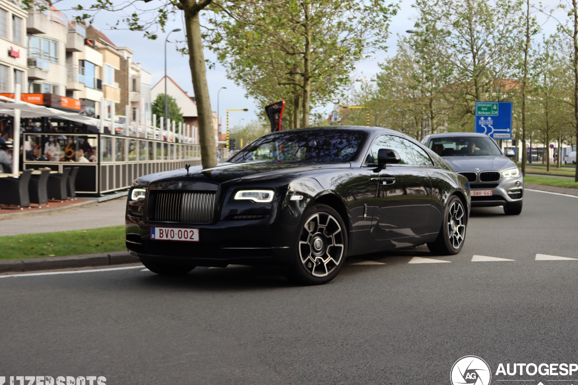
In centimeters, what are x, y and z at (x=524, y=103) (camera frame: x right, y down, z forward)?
(1168, -443, 3361)

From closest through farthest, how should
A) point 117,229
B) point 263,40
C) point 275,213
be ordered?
point 275,213 < point 117,229 < point 263,40

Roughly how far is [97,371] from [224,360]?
715 millimetres

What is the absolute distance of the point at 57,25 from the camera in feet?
153

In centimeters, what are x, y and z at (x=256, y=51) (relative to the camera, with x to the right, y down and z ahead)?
(-108, -460, 2201)

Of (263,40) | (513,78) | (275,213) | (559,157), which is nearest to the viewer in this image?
(275,213)

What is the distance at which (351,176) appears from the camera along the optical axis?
6.60 meters

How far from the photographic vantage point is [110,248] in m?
8.53

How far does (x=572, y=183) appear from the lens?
25.2m

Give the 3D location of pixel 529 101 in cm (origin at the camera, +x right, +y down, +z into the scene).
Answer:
(1774, -668, 4980)

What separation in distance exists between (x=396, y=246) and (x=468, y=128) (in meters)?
51.5

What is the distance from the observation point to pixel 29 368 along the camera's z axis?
12.4ft

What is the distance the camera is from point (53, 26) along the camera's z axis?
150 feet

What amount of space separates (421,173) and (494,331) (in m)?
3.42

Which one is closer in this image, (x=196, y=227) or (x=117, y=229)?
(x=196, y=227)

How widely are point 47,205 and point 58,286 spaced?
1065cm

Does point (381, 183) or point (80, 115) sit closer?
point (381, 183)

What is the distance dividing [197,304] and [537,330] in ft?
8.50

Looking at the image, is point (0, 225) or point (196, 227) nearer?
point (196, 227)

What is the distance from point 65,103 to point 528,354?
34689mm

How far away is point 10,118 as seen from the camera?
23166 mm

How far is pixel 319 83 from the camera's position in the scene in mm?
30750

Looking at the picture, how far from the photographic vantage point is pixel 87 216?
14.5 m
